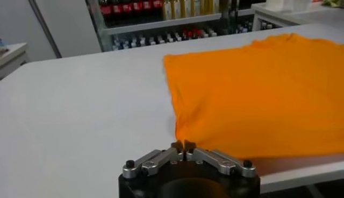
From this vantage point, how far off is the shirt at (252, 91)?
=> Maybe 39 cm.
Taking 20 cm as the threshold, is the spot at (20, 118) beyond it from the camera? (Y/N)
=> Y
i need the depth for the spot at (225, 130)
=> Close to 31 cm.
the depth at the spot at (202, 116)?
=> It's 34 cm away.
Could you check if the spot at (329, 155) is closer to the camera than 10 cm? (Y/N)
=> N
